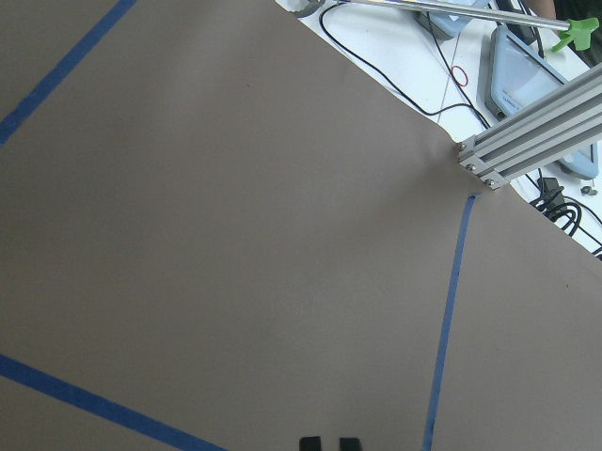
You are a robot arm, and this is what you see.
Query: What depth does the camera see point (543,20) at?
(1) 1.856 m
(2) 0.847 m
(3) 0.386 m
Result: (2)
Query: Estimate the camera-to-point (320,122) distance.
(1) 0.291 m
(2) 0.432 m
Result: (2)
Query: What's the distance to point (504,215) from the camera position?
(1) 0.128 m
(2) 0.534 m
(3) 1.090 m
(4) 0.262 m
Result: (2)
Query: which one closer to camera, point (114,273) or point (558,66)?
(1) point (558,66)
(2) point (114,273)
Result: (2)
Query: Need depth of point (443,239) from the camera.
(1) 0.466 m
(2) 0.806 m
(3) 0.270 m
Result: (1)
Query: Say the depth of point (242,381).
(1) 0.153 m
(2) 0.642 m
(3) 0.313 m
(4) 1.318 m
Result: (3)
